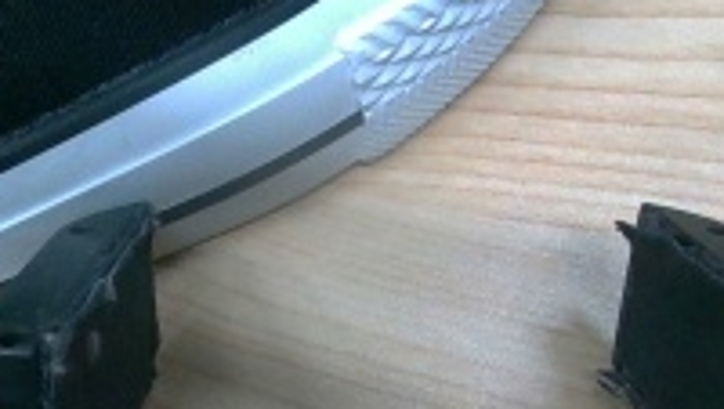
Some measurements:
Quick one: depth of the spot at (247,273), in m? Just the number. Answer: 0.118
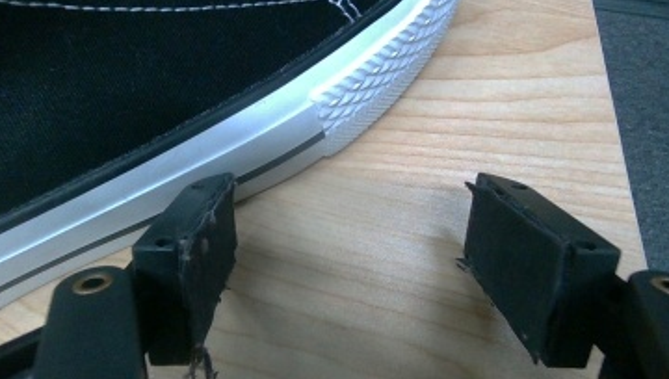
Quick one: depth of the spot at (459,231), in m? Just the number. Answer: 0.118
